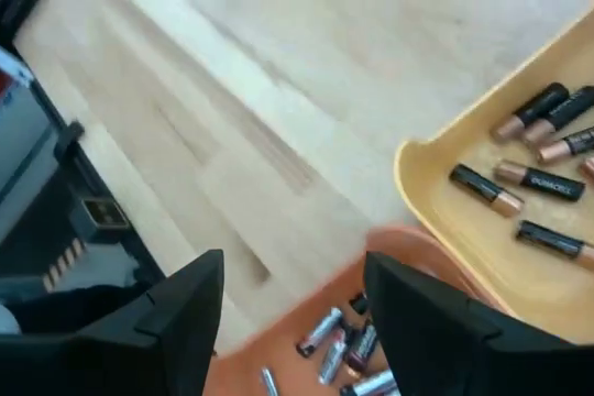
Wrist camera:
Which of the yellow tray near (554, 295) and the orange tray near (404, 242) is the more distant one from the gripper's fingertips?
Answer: yellow tray
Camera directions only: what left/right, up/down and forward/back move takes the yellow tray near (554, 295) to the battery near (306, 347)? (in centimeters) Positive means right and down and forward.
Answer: [-15.3, 5.8, 6.1]
